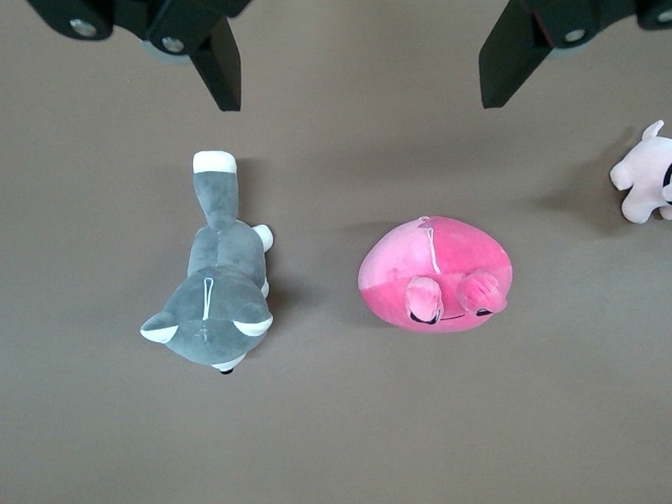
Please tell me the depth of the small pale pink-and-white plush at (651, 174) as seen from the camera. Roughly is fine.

55 cm

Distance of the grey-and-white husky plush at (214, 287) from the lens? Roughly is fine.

45 cm

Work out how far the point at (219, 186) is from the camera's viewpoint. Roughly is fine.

49 cm

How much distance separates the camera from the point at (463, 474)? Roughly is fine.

57 cm

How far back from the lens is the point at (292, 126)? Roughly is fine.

61 cm

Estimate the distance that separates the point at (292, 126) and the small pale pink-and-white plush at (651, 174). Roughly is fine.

51 cm

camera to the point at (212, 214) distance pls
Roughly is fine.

50 cm

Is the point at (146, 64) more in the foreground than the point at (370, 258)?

nope

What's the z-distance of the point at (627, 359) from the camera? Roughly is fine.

59 cm

